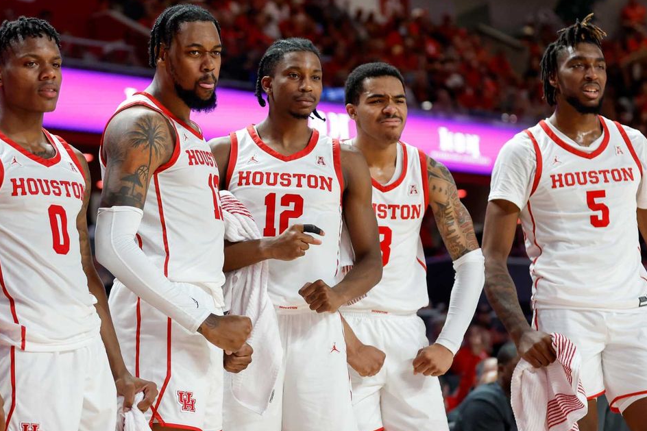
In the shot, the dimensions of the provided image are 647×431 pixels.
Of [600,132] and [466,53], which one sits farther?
[466,53]

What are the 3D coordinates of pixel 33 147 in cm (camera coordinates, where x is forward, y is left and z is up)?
(356, 95, 22)

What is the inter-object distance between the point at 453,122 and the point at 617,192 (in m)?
10.4

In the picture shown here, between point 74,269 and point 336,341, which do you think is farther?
point 336,341

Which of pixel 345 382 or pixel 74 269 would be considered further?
pixel 345 382

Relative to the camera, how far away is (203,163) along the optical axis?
390cm

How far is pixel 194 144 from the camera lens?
3.90m

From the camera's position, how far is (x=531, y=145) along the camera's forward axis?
494 cm

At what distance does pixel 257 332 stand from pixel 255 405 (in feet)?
0.87

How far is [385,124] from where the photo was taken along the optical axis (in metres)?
4.79

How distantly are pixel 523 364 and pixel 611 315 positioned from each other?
43 cm

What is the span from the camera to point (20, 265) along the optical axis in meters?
3.39

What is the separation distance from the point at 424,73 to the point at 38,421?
45.8 feet

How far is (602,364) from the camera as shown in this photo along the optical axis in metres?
4.76

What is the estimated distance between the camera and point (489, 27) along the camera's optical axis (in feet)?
77.6

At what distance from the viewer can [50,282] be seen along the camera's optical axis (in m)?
3.43

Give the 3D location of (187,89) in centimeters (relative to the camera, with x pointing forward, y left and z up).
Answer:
(396, 50, 46)

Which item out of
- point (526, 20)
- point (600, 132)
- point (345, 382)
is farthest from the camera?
point (526, 20)

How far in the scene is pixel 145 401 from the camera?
361 cm

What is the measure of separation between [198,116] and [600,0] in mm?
14511

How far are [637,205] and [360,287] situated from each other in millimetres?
1533

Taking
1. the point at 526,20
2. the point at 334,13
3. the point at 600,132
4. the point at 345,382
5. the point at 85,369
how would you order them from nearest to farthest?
the point at 85,369 < the point at 345,382 < the point at 600,132 < the point at 334,13 < the point at 526,20

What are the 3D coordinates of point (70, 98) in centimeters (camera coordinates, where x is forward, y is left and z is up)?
(1199, 279, 129)
